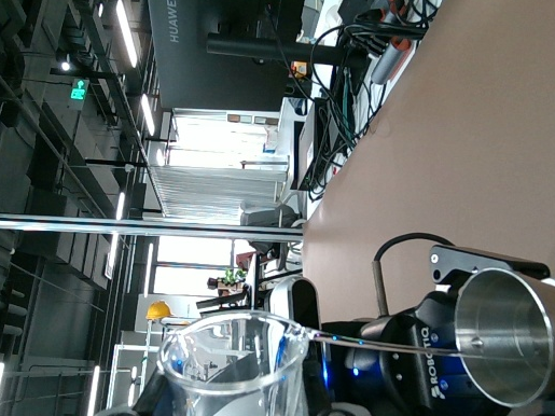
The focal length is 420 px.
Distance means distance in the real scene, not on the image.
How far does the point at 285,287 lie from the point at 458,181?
0.265 m

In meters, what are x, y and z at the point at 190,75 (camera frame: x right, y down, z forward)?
(-0.209, -0.315, 1.008)

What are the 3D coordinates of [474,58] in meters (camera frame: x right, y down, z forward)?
(0.215, -0.162, 0.464)

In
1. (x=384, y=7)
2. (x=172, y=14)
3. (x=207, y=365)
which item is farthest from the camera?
(x=172, y=14)

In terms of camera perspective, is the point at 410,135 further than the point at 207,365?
Yes

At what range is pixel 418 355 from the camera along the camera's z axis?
0.249m

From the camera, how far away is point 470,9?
0.479 m

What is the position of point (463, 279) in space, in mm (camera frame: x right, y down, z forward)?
(112, 43, 250)

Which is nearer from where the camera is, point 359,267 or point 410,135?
point 410,135

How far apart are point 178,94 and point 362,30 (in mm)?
549

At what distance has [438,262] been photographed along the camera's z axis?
268 mm

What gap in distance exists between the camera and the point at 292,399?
136 mm

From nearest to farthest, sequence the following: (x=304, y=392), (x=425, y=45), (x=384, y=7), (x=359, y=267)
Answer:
1. (x=304, y=392)
2. (x=425, y=45)
3. (x=384, y=7)
4. (x=359, y=267)

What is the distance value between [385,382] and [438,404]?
0.104ft

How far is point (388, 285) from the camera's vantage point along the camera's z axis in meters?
0.657

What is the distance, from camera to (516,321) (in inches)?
7.12

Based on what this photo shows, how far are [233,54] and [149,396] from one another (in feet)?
2.763

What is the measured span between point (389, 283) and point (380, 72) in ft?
1.171

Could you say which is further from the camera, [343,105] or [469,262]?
[343,105]

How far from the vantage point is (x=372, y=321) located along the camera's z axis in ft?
1.007

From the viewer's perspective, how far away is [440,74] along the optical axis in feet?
1.771

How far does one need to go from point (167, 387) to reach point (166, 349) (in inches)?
0.55

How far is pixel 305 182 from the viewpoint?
1255mm
